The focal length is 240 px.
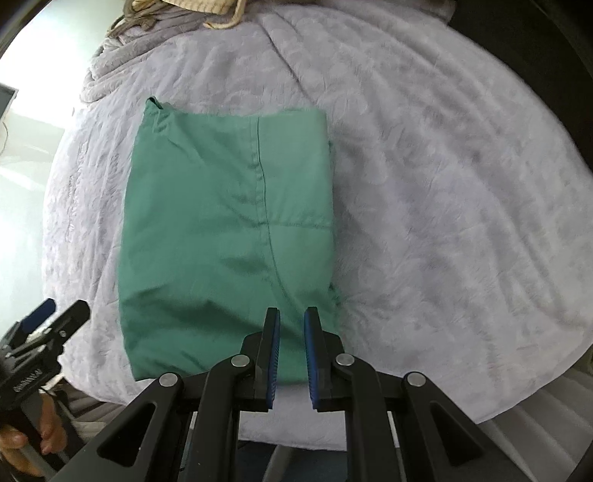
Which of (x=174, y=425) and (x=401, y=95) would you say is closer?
(x=174, y=425)

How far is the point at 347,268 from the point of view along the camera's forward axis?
8.03 inches

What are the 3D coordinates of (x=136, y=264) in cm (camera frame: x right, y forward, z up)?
(-15.4, 18.9, -2.1)

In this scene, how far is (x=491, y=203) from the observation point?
181 millimetres

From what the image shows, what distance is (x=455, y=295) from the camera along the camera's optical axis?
0.578 ft

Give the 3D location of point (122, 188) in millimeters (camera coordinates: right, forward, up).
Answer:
(-259, 275, 82)

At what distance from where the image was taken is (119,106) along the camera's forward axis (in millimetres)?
312

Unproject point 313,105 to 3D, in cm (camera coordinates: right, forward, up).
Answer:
(1.9, 23.1, 15.0)

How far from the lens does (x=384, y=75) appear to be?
217mm

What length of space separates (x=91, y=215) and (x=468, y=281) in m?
0.532

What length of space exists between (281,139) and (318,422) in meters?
0.265

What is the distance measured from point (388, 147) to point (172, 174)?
0.216 meters

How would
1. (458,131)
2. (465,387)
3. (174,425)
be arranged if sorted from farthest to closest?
(458,131)
(465,387)
(174,425)

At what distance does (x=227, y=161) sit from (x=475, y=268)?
0.255 meters

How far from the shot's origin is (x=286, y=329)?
0.576 ft

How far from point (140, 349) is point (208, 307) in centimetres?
9.5

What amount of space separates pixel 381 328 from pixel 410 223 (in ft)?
0.320

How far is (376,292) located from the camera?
0.195 m

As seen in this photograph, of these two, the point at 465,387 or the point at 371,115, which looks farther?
the point at 371,115

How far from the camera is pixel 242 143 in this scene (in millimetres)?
201

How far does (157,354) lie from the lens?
0.577ft

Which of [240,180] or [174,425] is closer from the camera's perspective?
[174,425]

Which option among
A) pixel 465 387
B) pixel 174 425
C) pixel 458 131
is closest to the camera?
pixel 174 425
